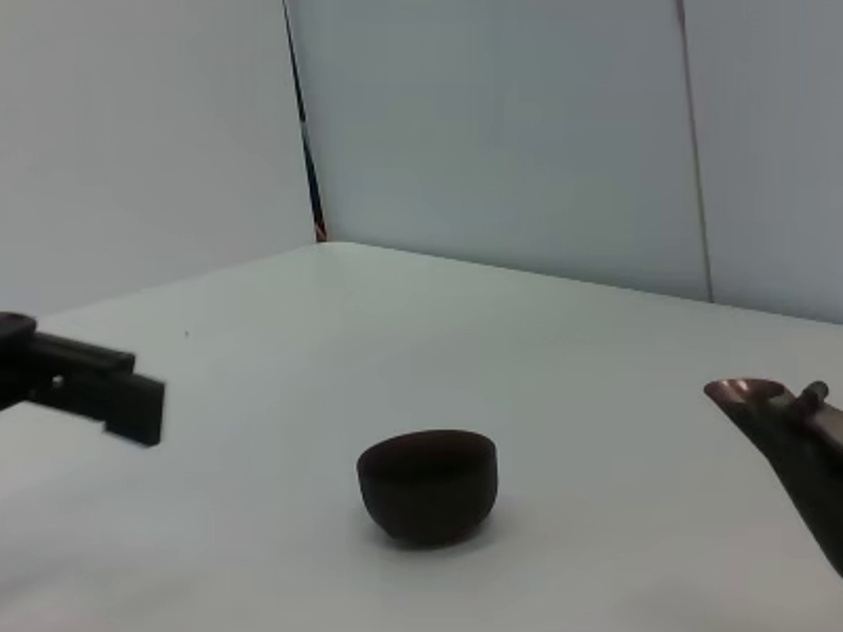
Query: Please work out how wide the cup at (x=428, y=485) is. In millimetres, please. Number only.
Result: 48
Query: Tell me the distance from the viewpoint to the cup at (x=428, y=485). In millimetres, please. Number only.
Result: 444
